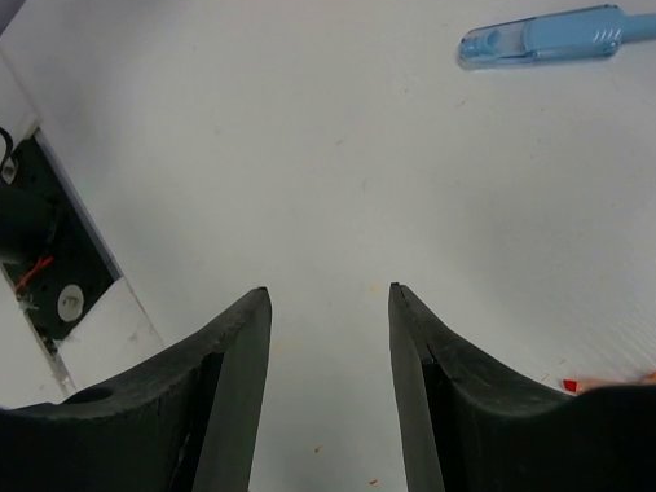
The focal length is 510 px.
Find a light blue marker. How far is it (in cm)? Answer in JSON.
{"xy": [584, 34], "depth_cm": 26.2}
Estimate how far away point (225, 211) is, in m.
0.363
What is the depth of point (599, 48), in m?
0.261
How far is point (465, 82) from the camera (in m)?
0.300
